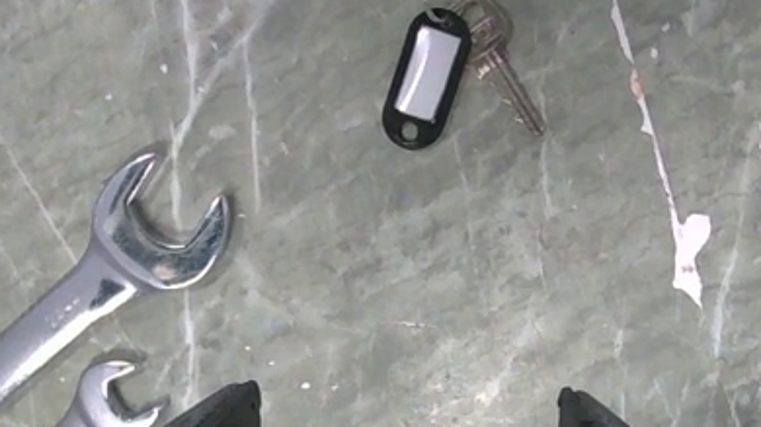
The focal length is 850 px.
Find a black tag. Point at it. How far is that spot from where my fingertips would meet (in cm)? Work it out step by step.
Where the fingertips would meet: at (406, 404), depth ≈ 14.9 cm
Black tag: at (440, 32), depth ≈ 28.7 cm
Forward = object depth - fingertip depth = 28.7 - 14.9 = 13.8 cm
Right of the fingertips ≈ 0.6 cm
Down from the fingertips ≈ -11.1 cm
Straight-line distance = √(forward² + right² + down²) = √(13.8² + 0.6² + (-11.1)²) = 17.7 cm
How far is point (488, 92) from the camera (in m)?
0.294
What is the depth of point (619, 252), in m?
0.306
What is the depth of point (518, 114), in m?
0.295
